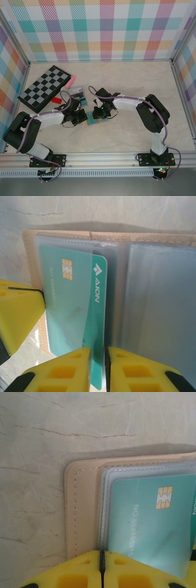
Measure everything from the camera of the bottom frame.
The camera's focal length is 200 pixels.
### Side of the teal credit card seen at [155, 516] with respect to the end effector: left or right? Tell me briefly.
From what I can see, right.

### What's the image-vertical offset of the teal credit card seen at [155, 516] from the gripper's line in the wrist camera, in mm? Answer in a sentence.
Nudge it 16 millimeters up.

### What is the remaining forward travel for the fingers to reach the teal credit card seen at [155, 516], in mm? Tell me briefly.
Still 14 millimeters.

